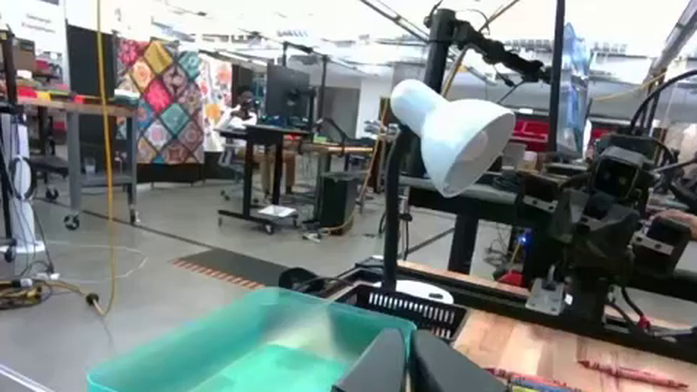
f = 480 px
In gripper-forward terms, how far away is the teal tray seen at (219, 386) from the tips? Roughly is fine.
Roughly 29 centimetres.

Should you shift left or right to be lined up with the teal tray?
Left.

Self-check: in my camera frame, up or down to aim at the teal tray?
Down.

